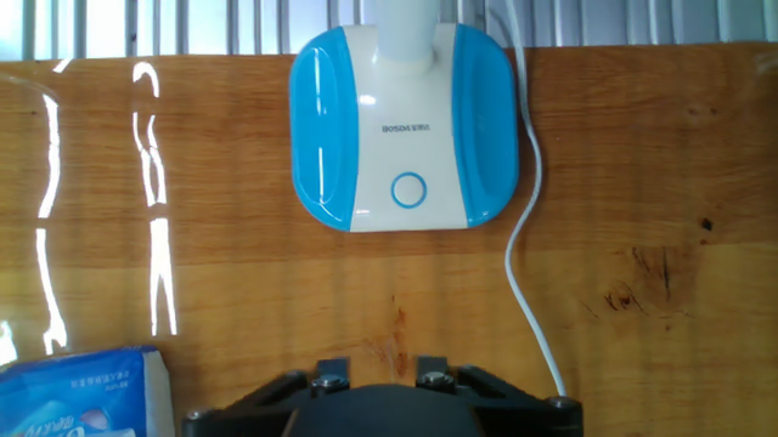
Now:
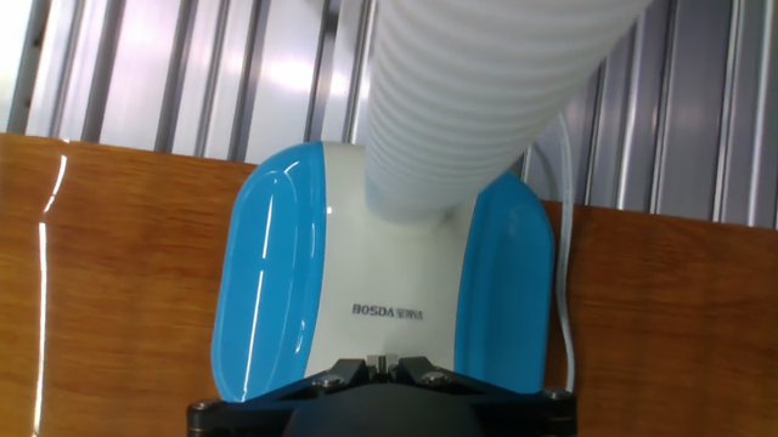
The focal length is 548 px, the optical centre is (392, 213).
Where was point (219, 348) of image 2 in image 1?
[298, 171]
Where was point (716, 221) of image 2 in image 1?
[630, 43]
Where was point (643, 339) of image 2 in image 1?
[588, 134]
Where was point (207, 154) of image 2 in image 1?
[262, 53]
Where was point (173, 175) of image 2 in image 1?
[243, 69]
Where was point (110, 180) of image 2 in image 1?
[200, 78]
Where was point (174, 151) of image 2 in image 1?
[240, 51]
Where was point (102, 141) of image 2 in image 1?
[191, 51]
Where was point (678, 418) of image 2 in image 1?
[620, 184]
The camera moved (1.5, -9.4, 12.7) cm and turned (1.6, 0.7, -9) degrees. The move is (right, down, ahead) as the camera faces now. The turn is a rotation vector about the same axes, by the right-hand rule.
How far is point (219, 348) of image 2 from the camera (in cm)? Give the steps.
Same point in image 1: (298, 171)
Lens distortion: small
Corrected for the turn = (298, 171) rotated by (-1.6, -0.7, 9) degrees = (298, 172)
Shift in y = 172 - 348 = -176 px
Pixels from centre = 172 - 213 = -41 px
Depth = (focal length * move down - pixels from centre * move ahead) / shift = (548 * (-9.4) - (-41) * 12.7) / (-176) = (-5151.2 - (-520.7)) / (-176) = -4630.5 / (-176) = 26.3 cm
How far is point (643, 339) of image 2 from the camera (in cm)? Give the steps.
Same point in image 1: (588, 134)
Lens distortion: small
Corrected for the turn = (588, 134) rotated by (-1.6, -0.7, 9) degrees = (589, 181)
Shift in y = 181 - 339 = -158 px
Pixels from centre = 181 - 213 = -32 px
Depth = (focal length * move down - pixels from centre * move ahead) / shift = (548 * (-9.4) - (-32) * 12.7) / (-158) = (-5151.2 - (-406.4)) / (-158) = -4744.8 / (-158) = 30.0 cm
